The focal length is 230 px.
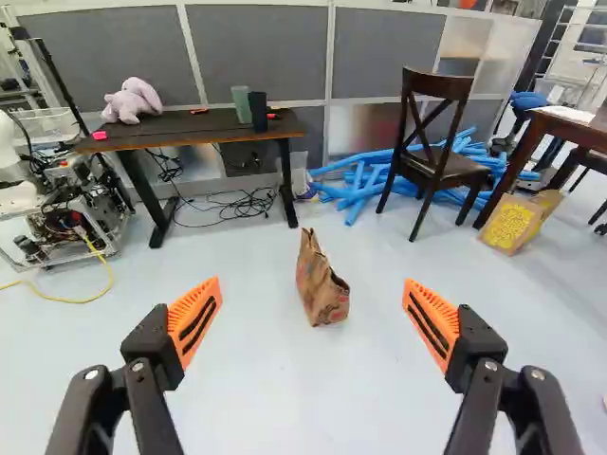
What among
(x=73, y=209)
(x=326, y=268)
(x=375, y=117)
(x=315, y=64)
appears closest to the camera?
(x=326, y=268)

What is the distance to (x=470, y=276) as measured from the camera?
1281mm

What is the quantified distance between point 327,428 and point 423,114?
7.442ft

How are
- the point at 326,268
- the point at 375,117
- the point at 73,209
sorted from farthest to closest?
the point at 375,117 → the point at 73,209 → the point at 326,268

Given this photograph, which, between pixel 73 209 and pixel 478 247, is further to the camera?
pixel 478 247

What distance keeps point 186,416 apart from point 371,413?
656 mm

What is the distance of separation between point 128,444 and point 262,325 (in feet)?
1.875

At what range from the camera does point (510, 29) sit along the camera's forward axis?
1677mm

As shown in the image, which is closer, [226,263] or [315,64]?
[226,263]

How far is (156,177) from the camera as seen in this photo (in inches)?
67.37

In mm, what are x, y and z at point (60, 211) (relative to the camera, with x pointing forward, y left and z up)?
(1127, 1295, 127)

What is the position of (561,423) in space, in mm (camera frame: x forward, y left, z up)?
(80, -94, -71)

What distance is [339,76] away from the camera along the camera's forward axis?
1.645 m

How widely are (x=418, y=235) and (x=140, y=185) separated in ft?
5.821

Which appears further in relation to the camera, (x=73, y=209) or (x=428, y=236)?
(x=428, y=236)

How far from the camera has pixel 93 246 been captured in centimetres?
124.1

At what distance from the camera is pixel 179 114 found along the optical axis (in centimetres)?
141.1

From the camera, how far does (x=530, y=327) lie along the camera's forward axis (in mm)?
1049

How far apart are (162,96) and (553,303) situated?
2.610 m

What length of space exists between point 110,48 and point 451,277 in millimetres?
2378

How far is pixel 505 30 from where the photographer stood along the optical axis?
1.676 metres

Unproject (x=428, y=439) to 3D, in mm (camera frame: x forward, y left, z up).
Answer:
(750, -388, -683)

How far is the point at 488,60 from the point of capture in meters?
1.792
